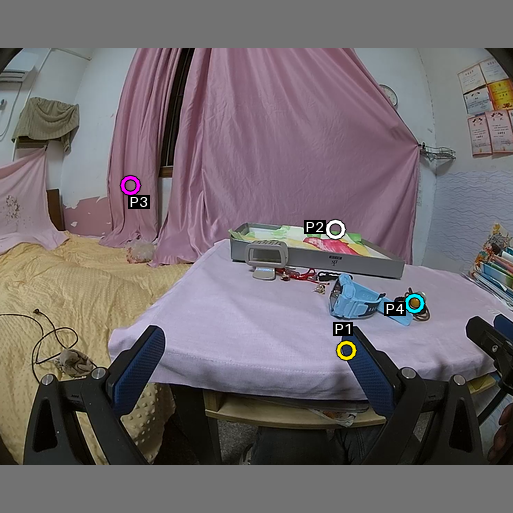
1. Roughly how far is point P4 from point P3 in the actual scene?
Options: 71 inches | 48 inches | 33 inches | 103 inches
71 inches
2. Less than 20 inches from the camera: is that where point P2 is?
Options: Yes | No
No
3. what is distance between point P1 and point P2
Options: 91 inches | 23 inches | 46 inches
46 inches
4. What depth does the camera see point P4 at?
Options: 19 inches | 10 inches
10 inches
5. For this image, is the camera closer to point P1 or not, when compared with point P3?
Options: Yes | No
Yes
